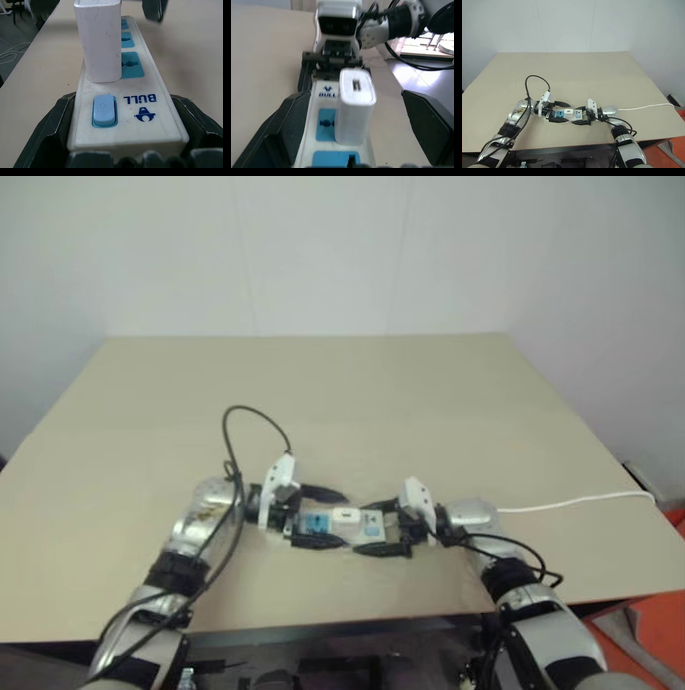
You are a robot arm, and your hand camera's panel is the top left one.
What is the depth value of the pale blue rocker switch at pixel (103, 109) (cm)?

About 6.7 centimetres.

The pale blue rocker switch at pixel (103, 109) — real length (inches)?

About 0.6 inches.

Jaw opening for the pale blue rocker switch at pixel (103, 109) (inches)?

About 0.4 inches.

